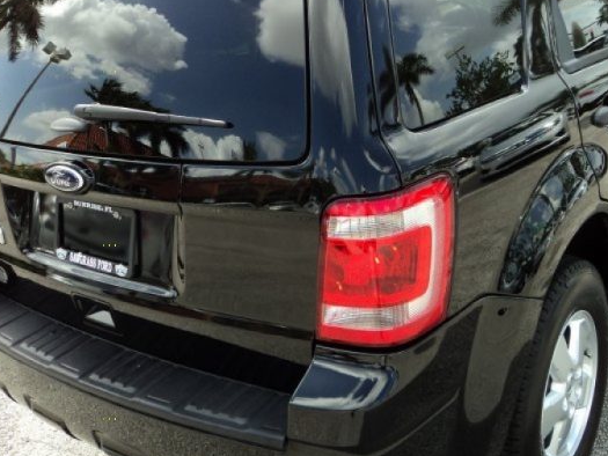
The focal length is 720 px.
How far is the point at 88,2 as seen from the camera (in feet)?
6.63

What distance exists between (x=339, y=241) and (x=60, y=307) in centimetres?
108

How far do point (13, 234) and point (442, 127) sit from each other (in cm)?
135

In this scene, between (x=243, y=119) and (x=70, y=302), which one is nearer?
(x=243, y=119)

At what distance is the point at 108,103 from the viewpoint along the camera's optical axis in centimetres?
188

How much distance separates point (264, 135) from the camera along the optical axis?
165 cm

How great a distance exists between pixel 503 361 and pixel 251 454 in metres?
0.69

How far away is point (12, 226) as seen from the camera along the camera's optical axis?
7.33 ft

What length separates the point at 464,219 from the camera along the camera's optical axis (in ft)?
5.62

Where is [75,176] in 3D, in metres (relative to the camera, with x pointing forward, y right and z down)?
(1.91, -0.60, -0.14)

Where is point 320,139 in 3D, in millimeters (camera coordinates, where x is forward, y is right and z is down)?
(1580, 36, -196)

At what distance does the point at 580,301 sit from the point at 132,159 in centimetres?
140

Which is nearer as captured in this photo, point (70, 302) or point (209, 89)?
point (209, 89)

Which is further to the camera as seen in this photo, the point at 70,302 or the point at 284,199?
the point at 70,302

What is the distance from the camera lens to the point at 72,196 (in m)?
1.97

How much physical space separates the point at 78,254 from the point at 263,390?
68 centimetres

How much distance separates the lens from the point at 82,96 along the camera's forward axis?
6.41 ft

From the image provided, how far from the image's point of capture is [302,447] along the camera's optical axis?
164cm

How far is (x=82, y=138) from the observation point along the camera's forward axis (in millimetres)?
1920

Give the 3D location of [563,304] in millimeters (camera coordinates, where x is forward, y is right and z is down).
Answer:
(2091, 760, 225)

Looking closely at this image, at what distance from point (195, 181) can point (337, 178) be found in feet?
1.21
